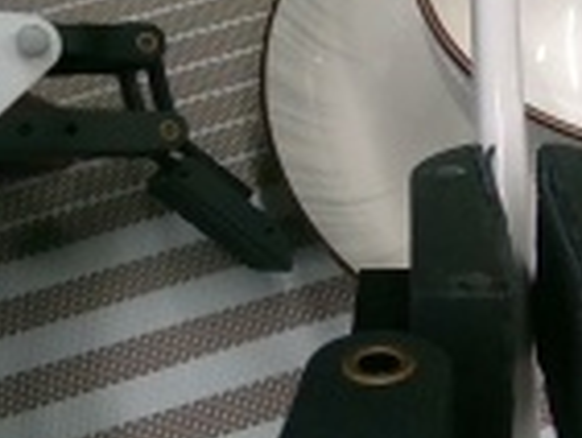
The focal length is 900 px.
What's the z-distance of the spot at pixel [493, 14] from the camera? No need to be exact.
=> About 0.11 meters.
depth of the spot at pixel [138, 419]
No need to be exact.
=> It's about 0.25 meters away.
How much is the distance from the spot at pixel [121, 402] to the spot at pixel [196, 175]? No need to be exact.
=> 0.06 meters
